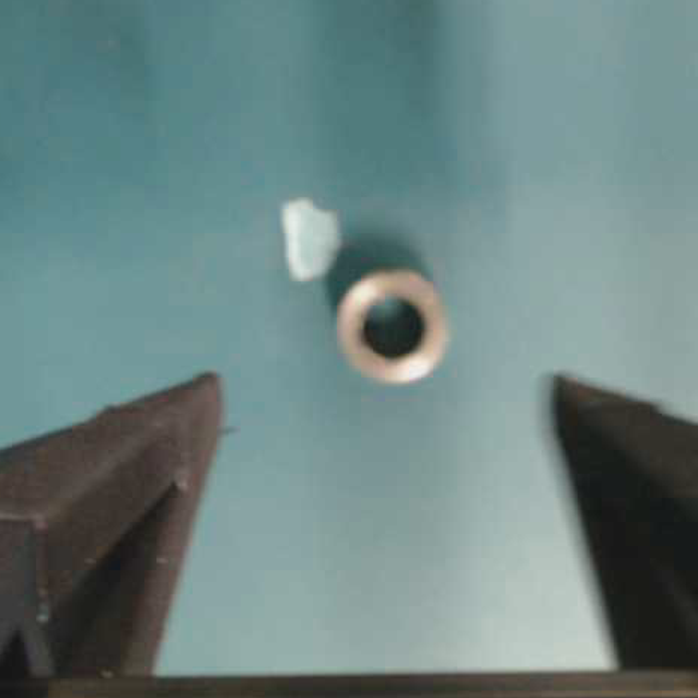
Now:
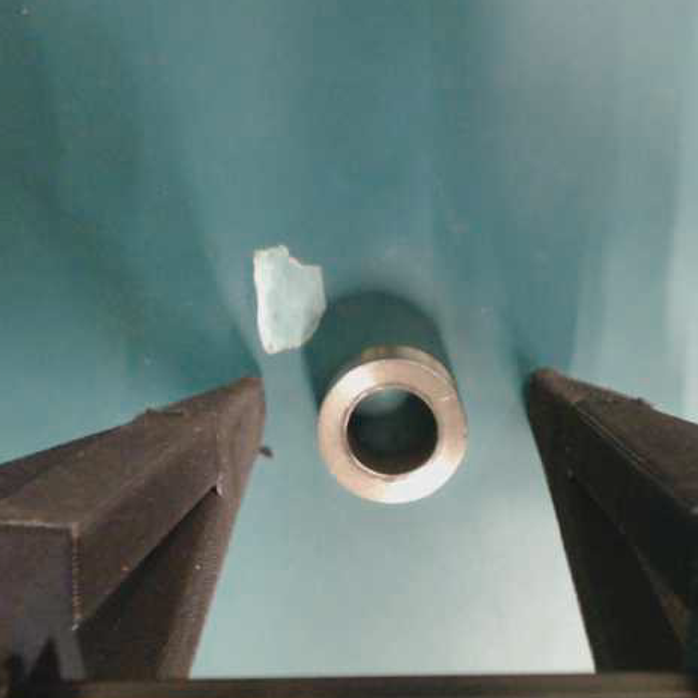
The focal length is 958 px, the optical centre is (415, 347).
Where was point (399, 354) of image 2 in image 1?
[399, 273]
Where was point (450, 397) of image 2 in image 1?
[435, 302]
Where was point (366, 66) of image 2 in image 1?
[359, 64]
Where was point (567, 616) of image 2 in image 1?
[536, 473]
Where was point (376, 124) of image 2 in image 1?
[369, 105]
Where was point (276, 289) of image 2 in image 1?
[300, 232]
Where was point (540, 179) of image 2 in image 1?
[490, 139]
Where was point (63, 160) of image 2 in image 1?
[147, 144]
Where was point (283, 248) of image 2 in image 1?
[306, 201]
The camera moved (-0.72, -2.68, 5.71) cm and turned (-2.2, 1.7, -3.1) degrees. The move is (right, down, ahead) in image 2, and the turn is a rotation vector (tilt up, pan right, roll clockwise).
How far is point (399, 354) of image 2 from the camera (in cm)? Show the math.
Match in image 1: (399, 273)
Lens distortion: small
With the camera's turn undone = (399, 273) rotated by (2.2, -1.7, 3.1) degrees = (375, 234)
Disparity in y = 234 - 354 = -120 px
Pixels from centre = 234 - 347 = -113 px
Depth = (focal length × move down - pixels from centre × move ahead) / disparity = (958 × (-2.68) - (-113) × 5.71) / (-120) = (-2567.44 - (-645.23)) / (-120) = -1922.21 / (-120) = 16.0 cm
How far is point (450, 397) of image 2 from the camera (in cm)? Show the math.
Match in image 1: (435, 302)
Lens distortion: small
With the camera's turn undone = (435, 302) rotated by (2.2, -1.7, 3.1) degrees = (410, 265)
Disparity in y = 265 - 397 = -132 px
Pixels from centre = 265 - 347 = -82 px
Depth = (focal length × move down - pixels from centre × move ahead) / disparity = (958 × (-2.68) - (-82) × 5.71) / (-132) = (-2567.44 - (-468.22)) / (-132) = -2099.22 / (-132) = 15.9 cm
